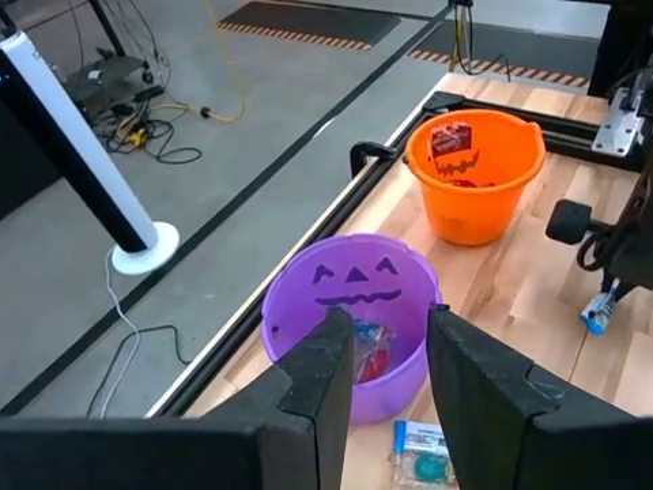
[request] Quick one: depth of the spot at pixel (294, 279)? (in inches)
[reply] 18.9
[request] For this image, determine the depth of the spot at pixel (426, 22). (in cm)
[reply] 297.0
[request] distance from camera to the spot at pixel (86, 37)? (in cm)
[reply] 342.9
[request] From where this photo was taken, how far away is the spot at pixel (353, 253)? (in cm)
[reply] 49.4
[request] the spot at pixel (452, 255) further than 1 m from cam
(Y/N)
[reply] N
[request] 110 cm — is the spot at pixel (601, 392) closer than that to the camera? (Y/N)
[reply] Y
